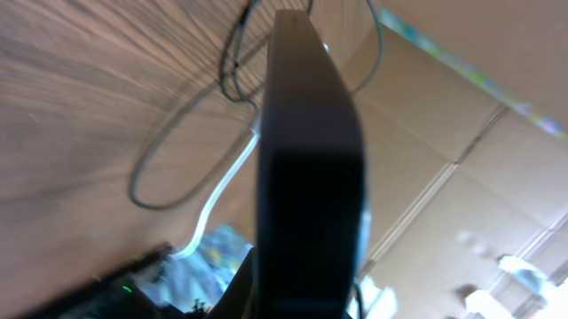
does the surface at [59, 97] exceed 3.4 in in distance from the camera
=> yes
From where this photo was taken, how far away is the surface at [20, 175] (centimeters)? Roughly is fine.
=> Depth: 20 cm.
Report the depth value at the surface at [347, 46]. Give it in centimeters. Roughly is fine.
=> The camera is 75 cm from the surface at [347, 46].
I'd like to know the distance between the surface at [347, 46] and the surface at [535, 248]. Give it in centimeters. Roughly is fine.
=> About 76 cm.
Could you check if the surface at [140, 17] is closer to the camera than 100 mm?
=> no
